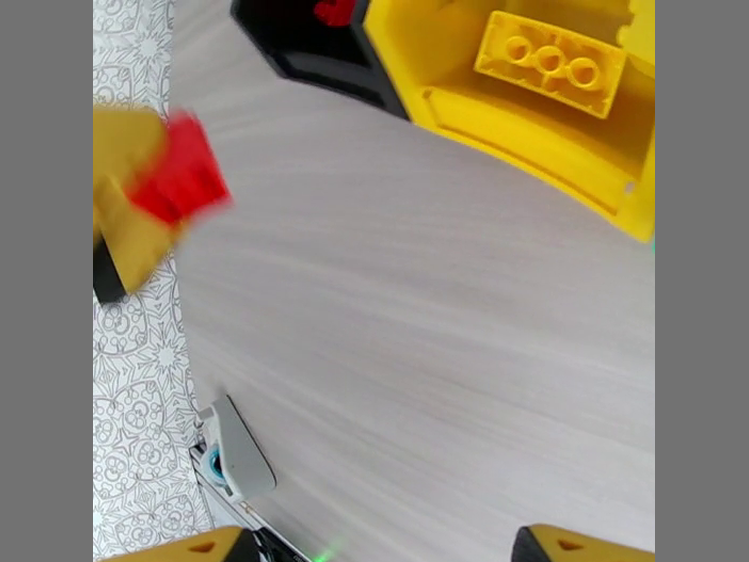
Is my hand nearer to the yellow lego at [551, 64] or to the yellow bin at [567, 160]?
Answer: The yellow bin.
